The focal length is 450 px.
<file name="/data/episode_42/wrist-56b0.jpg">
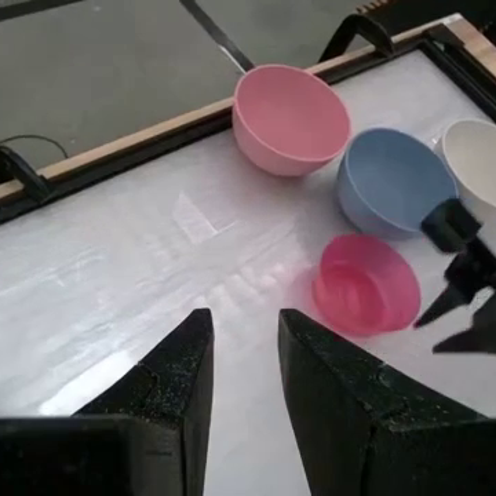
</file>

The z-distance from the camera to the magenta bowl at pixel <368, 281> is 54.1 centimeters.
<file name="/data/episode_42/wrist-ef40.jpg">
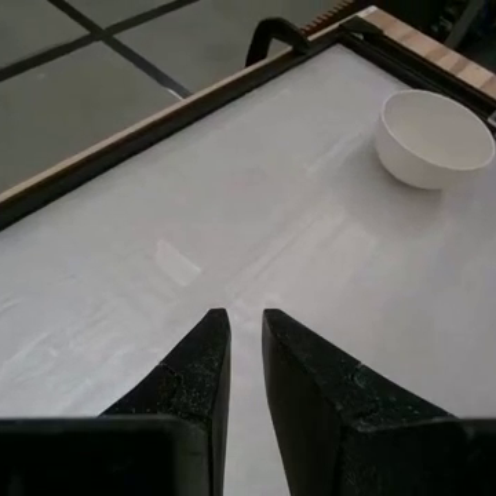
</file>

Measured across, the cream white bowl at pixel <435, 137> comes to 15.4 centimeters.
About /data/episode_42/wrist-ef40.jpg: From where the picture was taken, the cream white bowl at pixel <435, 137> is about 64.2 centimeters away.
